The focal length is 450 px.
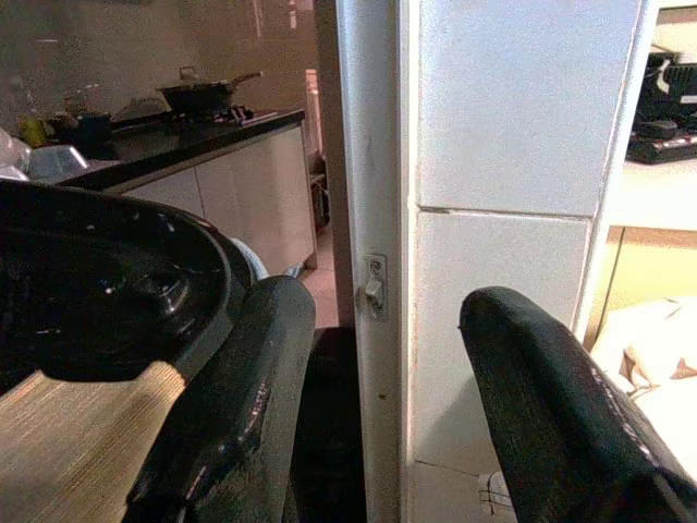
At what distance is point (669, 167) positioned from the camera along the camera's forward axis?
0.527 m

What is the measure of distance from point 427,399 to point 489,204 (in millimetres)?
189

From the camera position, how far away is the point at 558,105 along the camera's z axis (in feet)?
0.863

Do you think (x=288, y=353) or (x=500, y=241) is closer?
(x=288, y=353)

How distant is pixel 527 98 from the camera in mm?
266

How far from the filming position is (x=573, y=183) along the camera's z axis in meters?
0.281

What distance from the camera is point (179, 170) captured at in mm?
1116

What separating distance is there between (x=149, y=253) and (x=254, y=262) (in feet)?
0.220

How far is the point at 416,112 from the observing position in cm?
28.4

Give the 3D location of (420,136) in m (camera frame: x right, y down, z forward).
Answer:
(0.046, -0.082, 0.293)

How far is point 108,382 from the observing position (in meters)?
0.209

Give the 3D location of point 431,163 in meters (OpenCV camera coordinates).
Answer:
(0.054, -0.065, 0.300)

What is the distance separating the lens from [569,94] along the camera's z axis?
10.19 inches

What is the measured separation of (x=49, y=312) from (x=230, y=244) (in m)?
0.115

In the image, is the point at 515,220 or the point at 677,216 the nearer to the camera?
the point at 515,220

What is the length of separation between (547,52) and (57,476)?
30.9 centimetres

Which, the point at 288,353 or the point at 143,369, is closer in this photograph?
the point at 288,353
